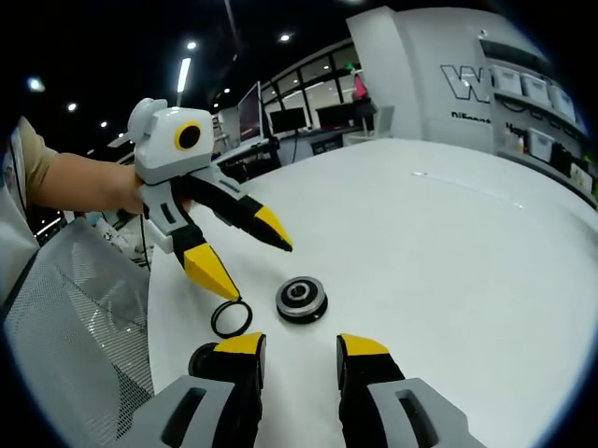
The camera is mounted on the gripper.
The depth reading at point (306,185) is 45.4 centimeters.
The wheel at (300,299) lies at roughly 15.5 centimeters from the camera.
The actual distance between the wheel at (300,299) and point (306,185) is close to 34.5 centimeters.
